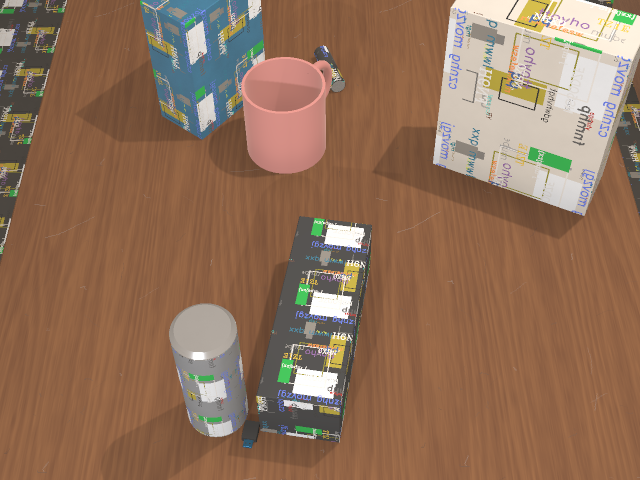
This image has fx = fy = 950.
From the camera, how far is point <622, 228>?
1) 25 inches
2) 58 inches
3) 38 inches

3)

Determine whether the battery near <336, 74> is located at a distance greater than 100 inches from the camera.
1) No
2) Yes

1)

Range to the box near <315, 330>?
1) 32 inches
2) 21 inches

1)

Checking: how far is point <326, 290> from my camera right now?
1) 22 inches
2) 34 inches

2)

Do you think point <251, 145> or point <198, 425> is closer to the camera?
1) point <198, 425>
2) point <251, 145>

1)

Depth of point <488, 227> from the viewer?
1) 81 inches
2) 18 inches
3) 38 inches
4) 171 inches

3)

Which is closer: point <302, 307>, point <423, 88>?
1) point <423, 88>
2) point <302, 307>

2)

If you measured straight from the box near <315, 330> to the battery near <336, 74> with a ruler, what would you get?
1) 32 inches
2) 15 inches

2)

